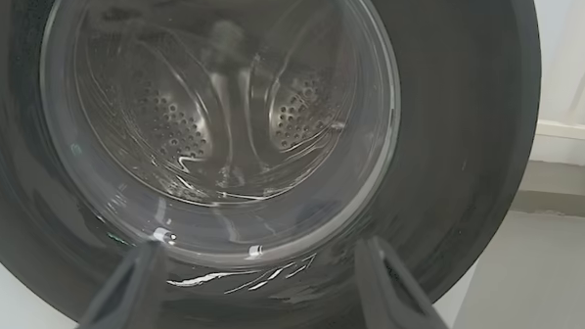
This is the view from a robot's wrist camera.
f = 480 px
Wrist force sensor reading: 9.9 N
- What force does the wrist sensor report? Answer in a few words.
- 9.9 N
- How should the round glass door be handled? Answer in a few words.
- Gently, by its rim
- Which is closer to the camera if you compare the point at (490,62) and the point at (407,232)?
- The point at (490,62)
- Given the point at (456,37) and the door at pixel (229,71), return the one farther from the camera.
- The door at pixel (229,71)
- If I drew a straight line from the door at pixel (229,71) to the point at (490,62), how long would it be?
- 22.9 centimetres
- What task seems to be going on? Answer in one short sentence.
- The gripper seems to be reaching toward the front of a washing machine.
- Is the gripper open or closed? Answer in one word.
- Open
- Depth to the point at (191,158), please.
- 50.0 centimetres
